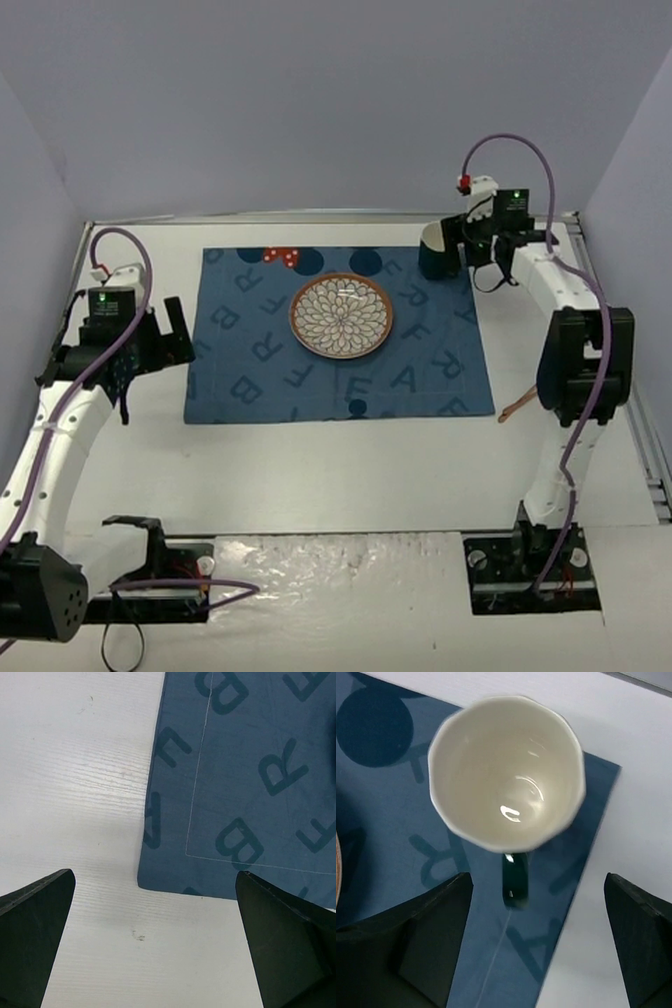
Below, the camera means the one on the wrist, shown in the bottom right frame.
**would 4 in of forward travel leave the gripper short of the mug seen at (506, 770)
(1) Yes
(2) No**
2

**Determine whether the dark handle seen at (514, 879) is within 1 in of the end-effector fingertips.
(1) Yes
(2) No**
1

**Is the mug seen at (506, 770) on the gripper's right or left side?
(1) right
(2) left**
2

